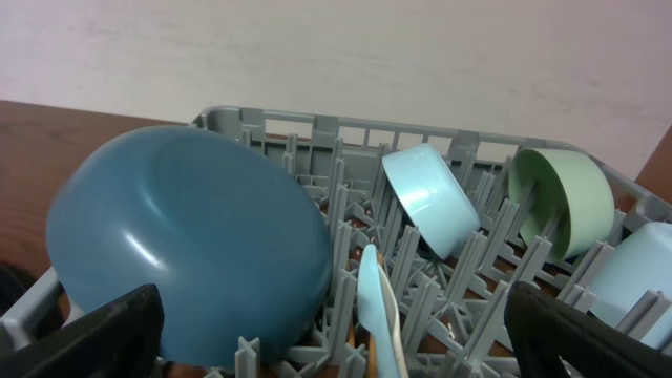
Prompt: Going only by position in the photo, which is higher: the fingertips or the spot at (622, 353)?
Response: the fingertips

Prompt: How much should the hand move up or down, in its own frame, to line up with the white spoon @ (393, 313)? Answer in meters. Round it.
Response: down: 0.11 meters

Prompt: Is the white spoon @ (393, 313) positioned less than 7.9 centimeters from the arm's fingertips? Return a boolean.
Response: false

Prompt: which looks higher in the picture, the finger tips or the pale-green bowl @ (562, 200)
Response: the pale-green bowl @ (562, 200)

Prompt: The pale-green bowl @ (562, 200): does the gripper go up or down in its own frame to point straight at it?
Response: down

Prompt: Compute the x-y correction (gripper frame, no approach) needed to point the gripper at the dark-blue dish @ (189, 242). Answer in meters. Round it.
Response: left: 0.08 meters and down: 0.03 meters

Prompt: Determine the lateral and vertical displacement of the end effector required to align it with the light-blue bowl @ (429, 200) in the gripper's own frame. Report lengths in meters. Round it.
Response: right: 0.08 meters and down: 0.06 meters

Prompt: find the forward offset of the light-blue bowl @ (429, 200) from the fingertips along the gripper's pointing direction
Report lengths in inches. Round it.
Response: 7 inches

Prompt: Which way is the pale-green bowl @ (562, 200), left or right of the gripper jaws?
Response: right

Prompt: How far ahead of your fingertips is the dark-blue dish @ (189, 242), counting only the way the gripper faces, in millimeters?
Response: 85 millimeters

